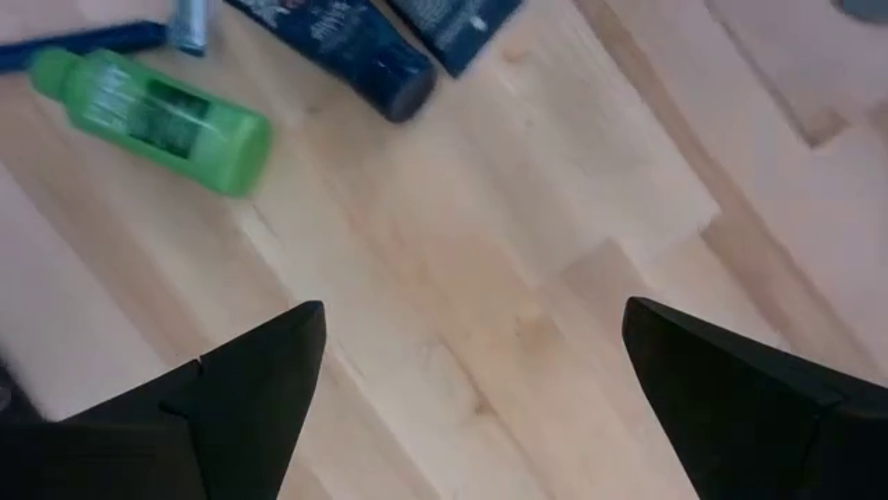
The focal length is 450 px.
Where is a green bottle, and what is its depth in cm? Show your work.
Pixel: (143, 110)
Endpoints: (32, 65), (262, 163)
Apparent size = sqrt((262 - 32)**2 + (163 - 65)**2) = 250 px
Actual size ~ 10.1 cm
Distance from the camera = focal length * actual size / apparent size = 450 * 10.1 / 250 = 18.2 cm
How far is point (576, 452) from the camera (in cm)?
20.5
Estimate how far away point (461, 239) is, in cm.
20.2
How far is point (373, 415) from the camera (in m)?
0.211
